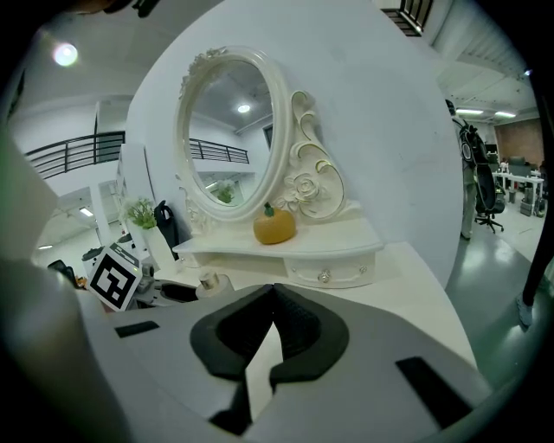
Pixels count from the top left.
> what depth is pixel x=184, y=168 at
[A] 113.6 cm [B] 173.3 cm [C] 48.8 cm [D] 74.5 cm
C
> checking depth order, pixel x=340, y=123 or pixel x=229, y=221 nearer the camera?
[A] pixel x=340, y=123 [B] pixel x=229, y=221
A
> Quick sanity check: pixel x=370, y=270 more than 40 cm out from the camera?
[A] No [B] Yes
A
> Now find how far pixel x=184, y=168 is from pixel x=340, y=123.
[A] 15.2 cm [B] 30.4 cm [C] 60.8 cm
C
